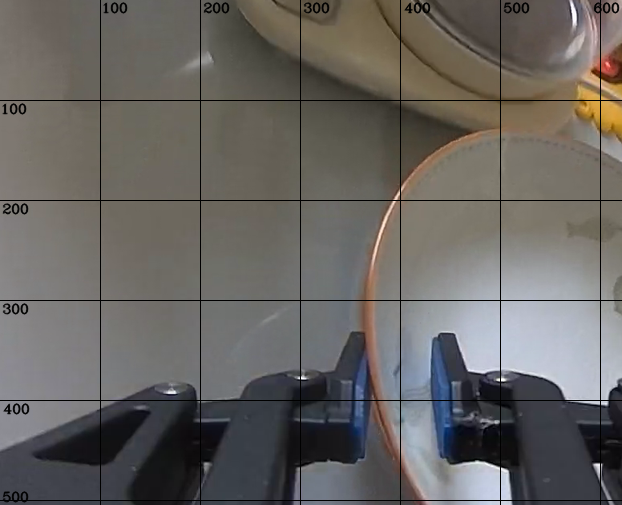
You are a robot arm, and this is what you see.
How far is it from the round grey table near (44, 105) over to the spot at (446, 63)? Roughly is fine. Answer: 8 in
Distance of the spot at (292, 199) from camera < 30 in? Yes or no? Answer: yes
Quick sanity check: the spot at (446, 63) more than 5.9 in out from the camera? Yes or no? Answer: yes
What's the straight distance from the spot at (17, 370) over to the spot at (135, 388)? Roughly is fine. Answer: 2 in
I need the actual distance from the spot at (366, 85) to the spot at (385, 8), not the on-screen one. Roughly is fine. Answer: 2 in
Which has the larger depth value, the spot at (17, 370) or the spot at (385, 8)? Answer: the spot at (385, 8)
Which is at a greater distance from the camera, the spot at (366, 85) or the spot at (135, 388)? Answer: the spot at (366, 85)
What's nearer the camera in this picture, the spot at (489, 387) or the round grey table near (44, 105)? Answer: the spot at (489, 387)
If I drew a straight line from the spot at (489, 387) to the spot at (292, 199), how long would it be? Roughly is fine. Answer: 8 in
